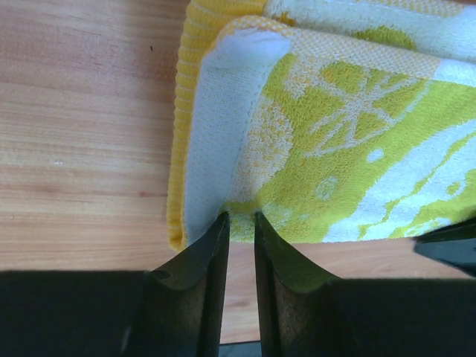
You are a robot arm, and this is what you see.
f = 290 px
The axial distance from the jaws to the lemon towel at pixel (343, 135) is 7 mm.
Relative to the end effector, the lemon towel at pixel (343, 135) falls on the right.
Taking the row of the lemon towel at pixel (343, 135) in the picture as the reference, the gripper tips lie below it.
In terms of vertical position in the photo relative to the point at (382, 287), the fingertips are further up.
